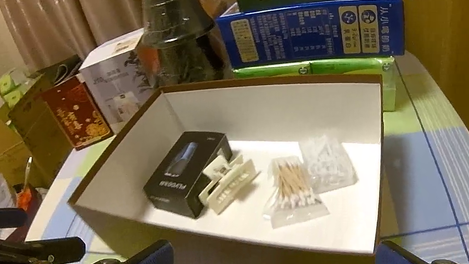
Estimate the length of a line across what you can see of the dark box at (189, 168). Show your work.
Real size ≈ 13.5 cm
Edge pixels: (167, 210), (210, 131)
Apparent size = √((210 − 167)² + (210 − 131)²) = 90 px
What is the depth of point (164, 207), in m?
0.424
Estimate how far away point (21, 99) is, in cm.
93.3
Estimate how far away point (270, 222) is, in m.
0.386
